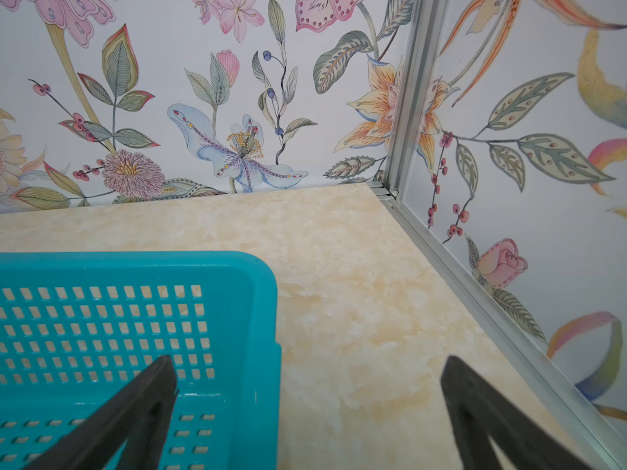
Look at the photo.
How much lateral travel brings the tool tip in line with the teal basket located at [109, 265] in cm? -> 11.7 centimeters left to line up with the teal basket located at [109, 265].
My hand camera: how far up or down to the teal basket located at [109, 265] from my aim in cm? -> A correction of 0.2 centimeters up.
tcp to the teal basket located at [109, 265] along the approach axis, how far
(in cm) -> That'd be 6.0 centimeters.
